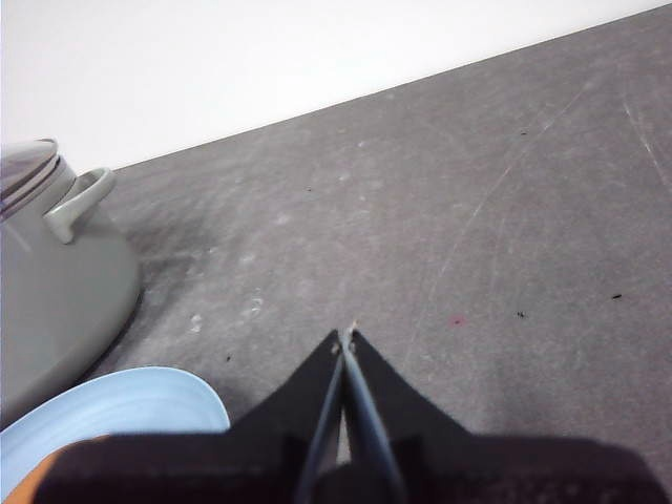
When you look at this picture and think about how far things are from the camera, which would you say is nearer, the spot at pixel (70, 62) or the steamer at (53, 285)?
the steamer at (53, 285)

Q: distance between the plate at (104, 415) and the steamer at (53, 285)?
9.4 centimetres

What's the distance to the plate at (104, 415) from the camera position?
30.5 centimetres

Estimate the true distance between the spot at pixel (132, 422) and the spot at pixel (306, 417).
26.1 centimetres

